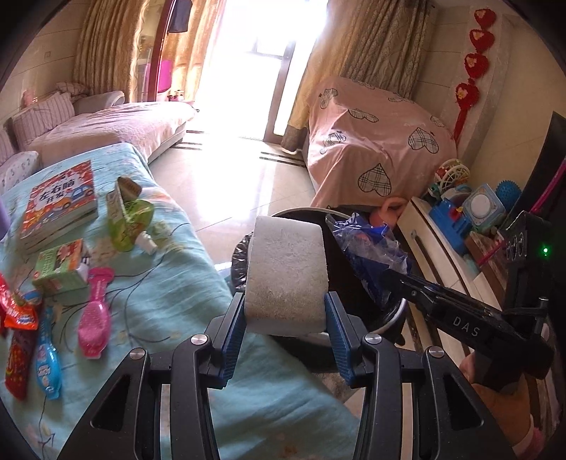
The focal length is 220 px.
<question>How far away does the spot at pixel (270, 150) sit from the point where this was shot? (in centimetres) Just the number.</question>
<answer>189.9</answer>
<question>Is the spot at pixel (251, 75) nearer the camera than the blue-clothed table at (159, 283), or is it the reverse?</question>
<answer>blue-clothed table at (159, 283)</answer>
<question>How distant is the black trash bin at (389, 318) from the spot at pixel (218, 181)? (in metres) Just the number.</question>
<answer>1.328</answer>
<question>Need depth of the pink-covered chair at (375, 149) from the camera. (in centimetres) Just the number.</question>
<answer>101.4</answer>
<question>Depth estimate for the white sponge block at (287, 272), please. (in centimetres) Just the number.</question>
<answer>12.4</answer>
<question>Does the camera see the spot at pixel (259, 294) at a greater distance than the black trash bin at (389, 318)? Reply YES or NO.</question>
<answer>NO</answer>
